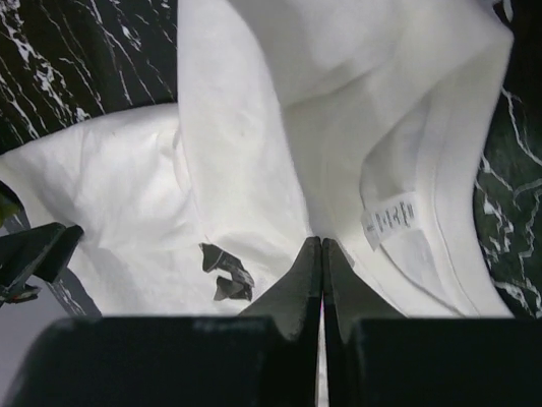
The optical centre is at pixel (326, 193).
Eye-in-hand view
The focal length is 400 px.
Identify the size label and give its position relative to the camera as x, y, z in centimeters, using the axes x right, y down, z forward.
(3.6, 1.3, 21.2)

